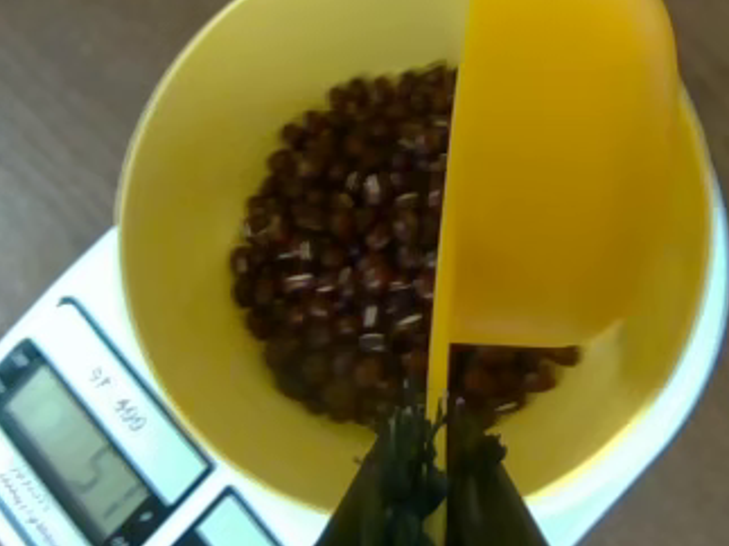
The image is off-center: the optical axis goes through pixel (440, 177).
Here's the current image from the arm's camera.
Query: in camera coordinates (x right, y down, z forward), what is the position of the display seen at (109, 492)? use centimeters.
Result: (-9.2, 8.7, 20.2)
